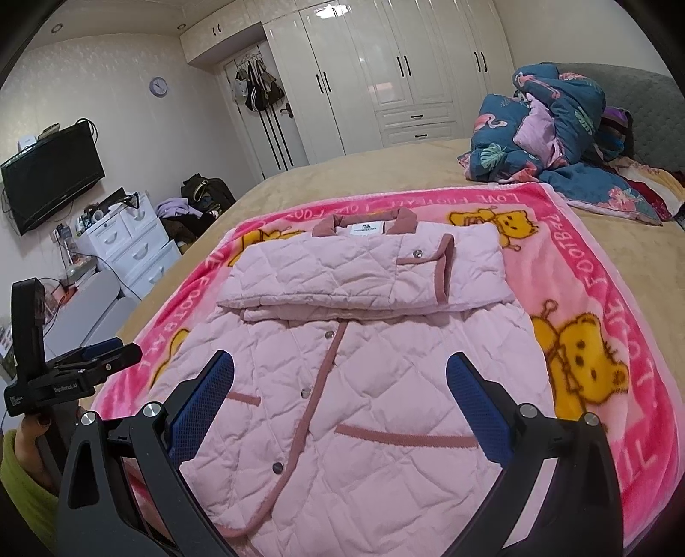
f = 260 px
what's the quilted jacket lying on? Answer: a pink blanket on the bed
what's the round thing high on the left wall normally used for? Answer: It looks like a clock, which is used for telling the time.
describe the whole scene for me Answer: It's a bedroom seen over a gripper's open jaws, with a pale pink quilted jacket partly folded on a bear-print blanket on a bed. A crumpled floral quilt is piled near the headboard, and tall white cupboards stand behind the bed. On the left there's a wall-mounted screen, a white drawer unit with clutter on it, and a hand at the edge of the view.
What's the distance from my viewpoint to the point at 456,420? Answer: 8.3 inches
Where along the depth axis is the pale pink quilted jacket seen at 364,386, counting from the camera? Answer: 11.0 inches
